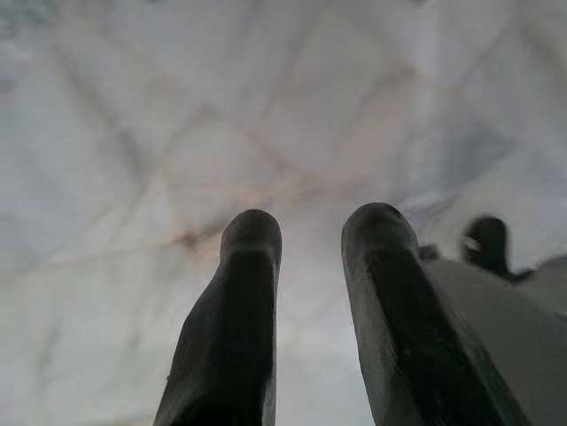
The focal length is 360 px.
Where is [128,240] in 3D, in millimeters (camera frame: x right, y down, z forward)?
(-284, 50, 646)

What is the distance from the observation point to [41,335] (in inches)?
26.93

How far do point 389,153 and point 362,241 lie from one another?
0.557 m

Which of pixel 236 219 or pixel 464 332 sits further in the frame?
pixel 236 219

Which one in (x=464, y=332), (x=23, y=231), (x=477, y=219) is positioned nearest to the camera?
(x=464, y=332)

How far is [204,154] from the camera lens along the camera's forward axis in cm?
62.4

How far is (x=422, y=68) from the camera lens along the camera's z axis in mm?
597

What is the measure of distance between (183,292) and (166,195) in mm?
175

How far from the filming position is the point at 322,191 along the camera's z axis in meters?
0.616

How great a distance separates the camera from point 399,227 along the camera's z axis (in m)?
0.085

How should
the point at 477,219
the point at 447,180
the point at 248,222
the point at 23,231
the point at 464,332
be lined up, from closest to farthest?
the point at 464,332
the point at 248,222
the point at 477,219
the point at 447,180
the point at 23,231

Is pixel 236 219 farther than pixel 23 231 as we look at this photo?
No

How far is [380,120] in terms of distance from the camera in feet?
1.983

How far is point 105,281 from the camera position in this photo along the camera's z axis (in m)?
0.657

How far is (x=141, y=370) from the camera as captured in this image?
66.8 centimetres

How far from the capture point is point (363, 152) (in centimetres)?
60.8

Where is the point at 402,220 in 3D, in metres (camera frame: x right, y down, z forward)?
(0.029, 0.002, 0.091)

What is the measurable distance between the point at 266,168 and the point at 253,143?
0.047 metres

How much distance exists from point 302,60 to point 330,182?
210mm

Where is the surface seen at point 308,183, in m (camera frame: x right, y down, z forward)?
(0.038, -0.050, 0.617)

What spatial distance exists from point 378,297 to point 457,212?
60.5 centimetres

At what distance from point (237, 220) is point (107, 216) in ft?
2.066

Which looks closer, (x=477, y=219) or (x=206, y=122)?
(x=477, y=219)
